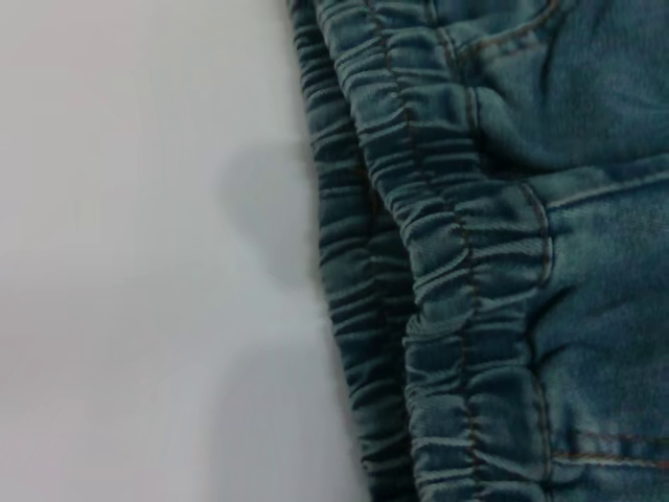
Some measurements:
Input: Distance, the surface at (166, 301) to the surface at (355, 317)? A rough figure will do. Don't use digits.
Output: six centimetres
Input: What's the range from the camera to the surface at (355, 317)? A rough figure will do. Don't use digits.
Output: eighteen centimetres
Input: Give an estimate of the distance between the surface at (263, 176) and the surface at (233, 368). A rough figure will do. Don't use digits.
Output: six centimetres
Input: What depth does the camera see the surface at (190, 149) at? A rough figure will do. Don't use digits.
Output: twenty centimetres
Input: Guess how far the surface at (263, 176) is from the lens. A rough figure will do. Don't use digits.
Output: twenty centimetres
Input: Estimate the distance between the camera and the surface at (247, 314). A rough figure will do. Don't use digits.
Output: nineteen centimetres
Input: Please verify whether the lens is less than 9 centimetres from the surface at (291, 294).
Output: nope
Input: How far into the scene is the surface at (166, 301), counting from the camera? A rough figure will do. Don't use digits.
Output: nineteen centimetres
